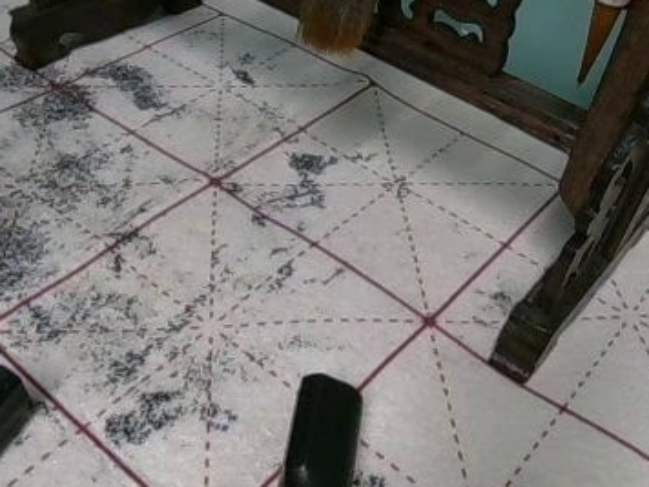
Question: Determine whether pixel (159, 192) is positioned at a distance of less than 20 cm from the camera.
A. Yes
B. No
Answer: B

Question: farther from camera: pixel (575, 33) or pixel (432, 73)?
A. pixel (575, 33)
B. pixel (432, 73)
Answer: A

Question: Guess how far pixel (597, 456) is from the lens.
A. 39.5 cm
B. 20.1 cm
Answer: B

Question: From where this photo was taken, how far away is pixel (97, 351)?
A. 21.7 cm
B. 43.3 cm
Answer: A

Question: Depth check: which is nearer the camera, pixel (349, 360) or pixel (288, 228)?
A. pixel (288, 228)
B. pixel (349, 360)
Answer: B

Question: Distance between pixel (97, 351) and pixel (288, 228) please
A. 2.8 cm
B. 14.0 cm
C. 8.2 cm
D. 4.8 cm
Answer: C

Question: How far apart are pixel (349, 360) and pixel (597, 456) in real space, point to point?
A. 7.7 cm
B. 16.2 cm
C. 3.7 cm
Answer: A

